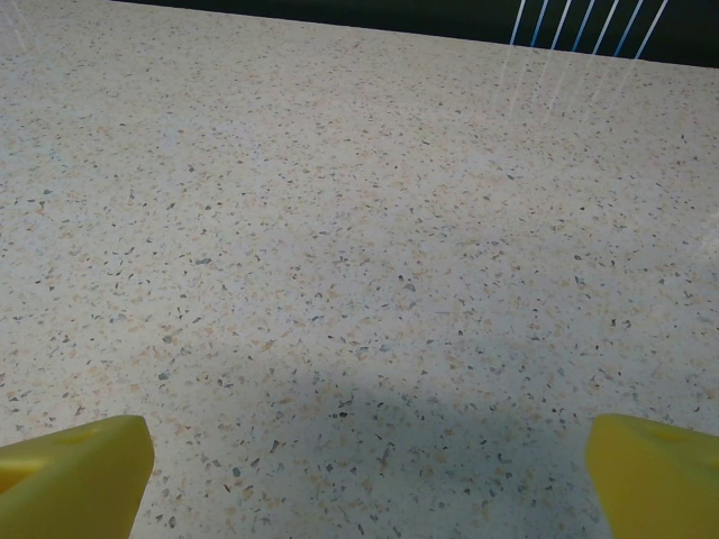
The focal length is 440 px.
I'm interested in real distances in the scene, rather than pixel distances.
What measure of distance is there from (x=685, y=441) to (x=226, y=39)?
0.405 metres

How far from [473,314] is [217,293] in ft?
0.389

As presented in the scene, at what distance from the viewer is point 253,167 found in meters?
0.262

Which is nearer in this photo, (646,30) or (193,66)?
(193,66)

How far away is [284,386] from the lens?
17.7cm

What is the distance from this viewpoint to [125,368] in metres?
0.179

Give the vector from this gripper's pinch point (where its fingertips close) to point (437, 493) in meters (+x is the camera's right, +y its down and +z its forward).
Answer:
(0.026, 0.043, 0.061)

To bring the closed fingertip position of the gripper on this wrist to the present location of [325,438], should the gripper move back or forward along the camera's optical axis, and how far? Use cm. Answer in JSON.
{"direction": "forward", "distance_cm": 7.2}

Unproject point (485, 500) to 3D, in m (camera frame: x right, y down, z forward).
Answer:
(0.044, 0.079, 0.153)

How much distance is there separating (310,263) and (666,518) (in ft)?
0.560

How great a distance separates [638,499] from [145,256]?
0.215 meters

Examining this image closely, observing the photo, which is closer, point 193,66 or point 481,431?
point 481,431

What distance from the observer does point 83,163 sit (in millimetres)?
259

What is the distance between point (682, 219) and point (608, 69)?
178mm

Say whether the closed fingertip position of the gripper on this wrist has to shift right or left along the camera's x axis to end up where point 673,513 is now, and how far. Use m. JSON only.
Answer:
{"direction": "right", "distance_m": 0.048}

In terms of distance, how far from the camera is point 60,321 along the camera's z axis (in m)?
0.192

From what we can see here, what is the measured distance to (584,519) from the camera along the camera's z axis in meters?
0.150

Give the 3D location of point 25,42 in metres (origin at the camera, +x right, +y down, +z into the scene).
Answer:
(-0.270, -0.187, 0.351)

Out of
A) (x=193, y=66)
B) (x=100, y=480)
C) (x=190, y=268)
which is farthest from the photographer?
(x=193, y=66)

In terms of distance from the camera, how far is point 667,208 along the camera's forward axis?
253 mm

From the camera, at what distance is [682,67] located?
36.3 centimetres

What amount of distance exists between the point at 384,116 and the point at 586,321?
0.187 m

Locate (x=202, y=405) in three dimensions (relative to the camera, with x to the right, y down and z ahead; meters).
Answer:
(-0.062, 0.051, 0.171)

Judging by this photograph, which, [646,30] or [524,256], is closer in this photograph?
[524,256]

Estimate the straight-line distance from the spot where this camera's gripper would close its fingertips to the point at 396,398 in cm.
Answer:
8.5

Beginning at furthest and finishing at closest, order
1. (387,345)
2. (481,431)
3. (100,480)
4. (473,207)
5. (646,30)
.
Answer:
(646,30), (473,207), (387,345), (481,431), (100,480)

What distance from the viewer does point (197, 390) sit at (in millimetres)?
175
